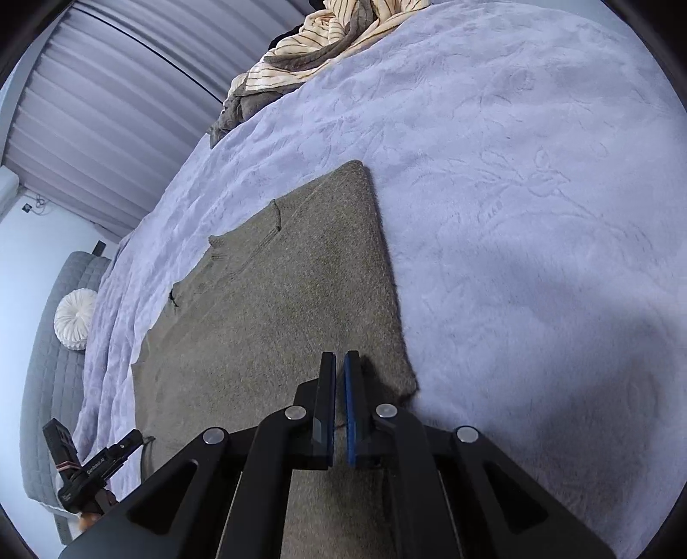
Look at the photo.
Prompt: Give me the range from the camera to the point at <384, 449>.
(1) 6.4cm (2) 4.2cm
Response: (1)

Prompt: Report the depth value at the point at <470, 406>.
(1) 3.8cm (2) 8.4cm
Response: (2)

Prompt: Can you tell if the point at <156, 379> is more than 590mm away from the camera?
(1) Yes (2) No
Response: (2)

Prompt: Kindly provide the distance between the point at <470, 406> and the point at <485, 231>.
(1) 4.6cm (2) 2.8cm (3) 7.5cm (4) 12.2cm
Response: (3)

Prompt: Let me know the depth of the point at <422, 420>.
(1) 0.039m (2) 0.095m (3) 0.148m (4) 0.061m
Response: (2)

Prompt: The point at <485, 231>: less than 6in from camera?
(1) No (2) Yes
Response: (2)

